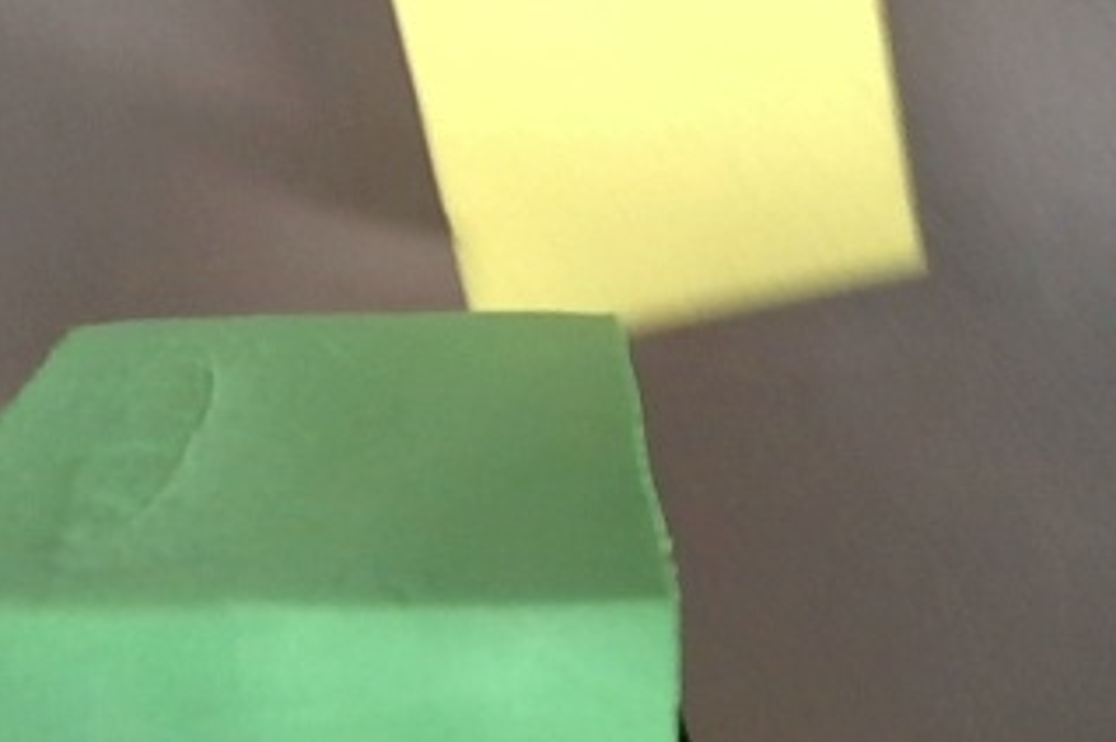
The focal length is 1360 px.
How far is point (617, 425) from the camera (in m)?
0.116
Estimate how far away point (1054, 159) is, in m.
0.237
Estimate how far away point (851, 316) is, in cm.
24.5
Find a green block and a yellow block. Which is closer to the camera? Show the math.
Green block: pixel (271, 652), depth ≈ 9.2 cm
Yellow block: pixel (641, 26), depth ≈ 17.2 cm
Compare the depths: 9.2 < 17.2
Answer: green block
